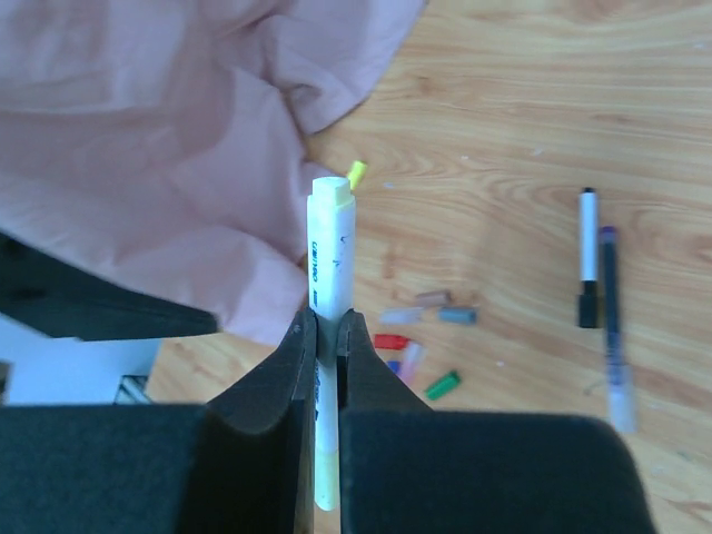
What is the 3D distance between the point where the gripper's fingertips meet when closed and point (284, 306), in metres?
0.339

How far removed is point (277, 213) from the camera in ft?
1.787

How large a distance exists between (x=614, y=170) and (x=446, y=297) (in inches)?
6.29

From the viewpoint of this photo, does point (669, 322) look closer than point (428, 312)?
Yes

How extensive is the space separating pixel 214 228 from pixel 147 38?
7.56 inches

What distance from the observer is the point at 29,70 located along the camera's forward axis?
1.151 ft

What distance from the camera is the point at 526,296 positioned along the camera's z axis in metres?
0.374

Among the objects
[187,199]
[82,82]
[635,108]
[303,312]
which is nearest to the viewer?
[303,312]

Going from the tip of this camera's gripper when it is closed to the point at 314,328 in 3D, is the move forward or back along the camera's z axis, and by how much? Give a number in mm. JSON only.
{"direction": "back", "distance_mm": 21}

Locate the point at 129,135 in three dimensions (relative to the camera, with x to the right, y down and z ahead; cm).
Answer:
(-21.3, -12.4, 44.6)

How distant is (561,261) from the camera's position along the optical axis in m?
0.363

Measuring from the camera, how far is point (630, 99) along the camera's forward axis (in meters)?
0.356

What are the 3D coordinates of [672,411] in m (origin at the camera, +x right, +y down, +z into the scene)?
(0.202, 0.092, 0.304)

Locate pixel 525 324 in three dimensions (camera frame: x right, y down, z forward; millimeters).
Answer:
(131, 44, 370)

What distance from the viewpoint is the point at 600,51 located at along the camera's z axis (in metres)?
0.377

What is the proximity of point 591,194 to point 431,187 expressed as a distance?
143 millimetres

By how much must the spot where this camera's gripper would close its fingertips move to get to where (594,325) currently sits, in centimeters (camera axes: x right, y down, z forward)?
(17.5, 2.3, 18.8)

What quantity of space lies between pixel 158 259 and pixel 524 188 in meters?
0.330

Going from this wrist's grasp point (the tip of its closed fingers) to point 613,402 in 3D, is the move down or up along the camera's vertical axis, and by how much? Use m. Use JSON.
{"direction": "down", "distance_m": 0.072}

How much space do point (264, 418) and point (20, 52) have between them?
0.399m

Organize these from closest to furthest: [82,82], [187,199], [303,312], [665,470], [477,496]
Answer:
[477,496] < [303,312] < [665,470] < [82,82] < [187,199]

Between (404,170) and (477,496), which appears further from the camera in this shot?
(404,170)

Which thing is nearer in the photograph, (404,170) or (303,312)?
(303,312)

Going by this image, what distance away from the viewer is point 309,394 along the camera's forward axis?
0.088 meters

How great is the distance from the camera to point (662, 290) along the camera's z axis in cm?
32.0

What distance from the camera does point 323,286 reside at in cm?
13.5

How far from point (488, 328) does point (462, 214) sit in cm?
10.4
